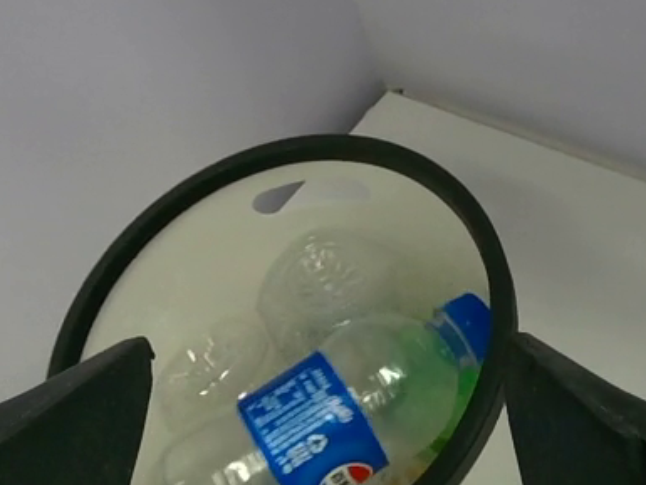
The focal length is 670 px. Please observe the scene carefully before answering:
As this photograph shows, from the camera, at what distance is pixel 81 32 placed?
1.542ft

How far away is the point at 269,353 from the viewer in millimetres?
347

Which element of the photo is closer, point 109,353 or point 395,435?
point 109,353

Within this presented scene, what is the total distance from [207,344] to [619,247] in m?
0.333

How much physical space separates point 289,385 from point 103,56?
32.1 centimetres

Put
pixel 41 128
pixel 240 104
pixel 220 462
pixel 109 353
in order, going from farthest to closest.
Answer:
pixel 240 104 → pixel 41 128 → pixel 220 462 → pixel 109 353

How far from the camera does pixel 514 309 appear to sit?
9.01 inches

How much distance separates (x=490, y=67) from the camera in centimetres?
57.4

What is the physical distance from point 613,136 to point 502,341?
1.226 ft

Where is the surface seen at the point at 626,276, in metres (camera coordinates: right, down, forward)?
(0.226, 0.025, 0.483)

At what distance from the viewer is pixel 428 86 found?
656 mm

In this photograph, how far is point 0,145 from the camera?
46.5cm

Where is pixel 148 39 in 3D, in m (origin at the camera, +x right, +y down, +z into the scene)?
(-0.130, -0.152, 0.505)

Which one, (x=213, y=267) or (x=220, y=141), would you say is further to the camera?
(x=220, y=141)

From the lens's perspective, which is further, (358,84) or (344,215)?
(358,84)

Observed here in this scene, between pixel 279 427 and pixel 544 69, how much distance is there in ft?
1.292

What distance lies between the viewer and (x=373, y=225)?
0.325m

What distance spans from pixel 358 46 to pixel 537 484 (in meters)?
0.580

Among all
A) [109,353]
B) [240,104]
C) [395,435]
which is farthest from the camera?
[240,104]

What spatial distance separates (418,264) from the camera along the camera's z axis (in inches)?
11.94

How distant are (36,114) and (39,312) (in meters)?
0.162

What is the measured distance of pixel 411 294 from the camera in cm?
31.2

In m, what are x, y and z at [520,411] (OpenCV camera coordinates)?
(0.040, 0.034, 0.132)
